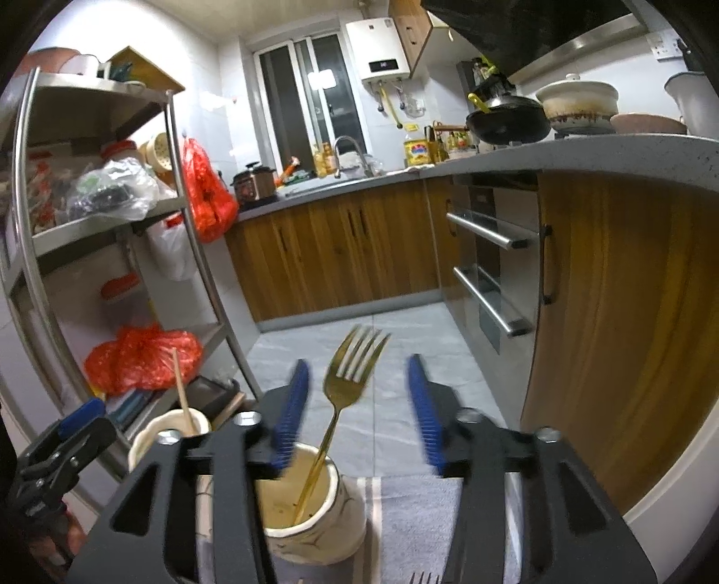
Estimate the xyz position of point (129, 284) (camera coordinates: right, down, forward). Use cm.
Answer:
(-73.3, -4.2, 65.2)

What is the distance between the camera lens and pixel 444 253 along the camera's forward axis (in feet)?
4.409

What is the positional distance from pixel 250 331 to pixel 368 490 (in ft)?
5.337

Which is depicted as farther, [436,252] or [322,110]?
[322,110]

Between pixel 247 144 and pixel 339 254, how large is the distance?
3.685 ft

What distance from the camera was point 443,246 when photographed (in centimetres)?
131.2

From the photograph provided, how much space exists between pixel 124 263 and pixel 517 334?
1270 millimetres

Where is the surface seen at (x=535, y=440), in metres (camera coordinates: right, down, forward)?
(0.052, 0.042, 0.061)

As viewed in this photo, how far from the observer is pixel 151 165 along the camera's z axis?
0.864 metres

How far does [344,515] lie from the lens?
142 mm

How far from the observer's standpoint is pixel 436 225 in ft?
4.509

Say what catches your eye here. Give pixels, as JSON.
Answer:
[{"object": "grey counter", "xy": [584, 157]}, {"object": "gold fork", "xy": [346, 391]}, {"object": "steel shelf rack", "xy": [82, 231]}]

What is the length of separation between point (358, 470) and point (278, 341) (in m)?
1.068

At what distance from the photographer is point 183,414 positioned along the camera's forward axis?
173mm

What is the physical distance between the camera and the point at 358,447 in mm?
835

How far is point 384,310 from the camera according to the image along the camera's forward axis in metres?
1.686

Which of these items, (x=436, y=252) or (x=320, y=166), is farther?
(x=320, y=166)

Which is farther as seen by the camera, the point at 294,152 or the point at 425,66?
the point at 294,152
